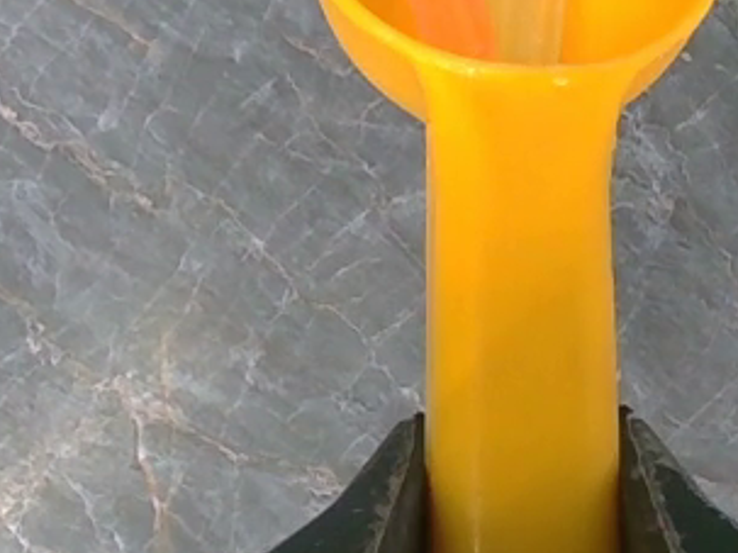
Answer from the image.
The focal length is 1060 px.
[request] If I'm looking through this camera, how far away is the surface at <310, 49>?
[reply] 0.317 metres
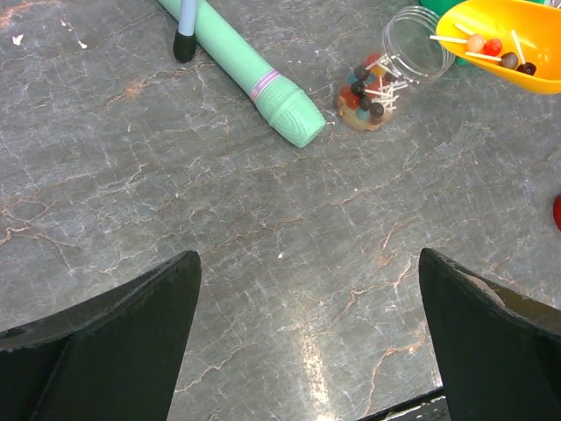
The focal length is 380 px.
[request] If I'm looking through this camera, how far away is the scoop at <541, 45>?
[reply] 0.277 metres
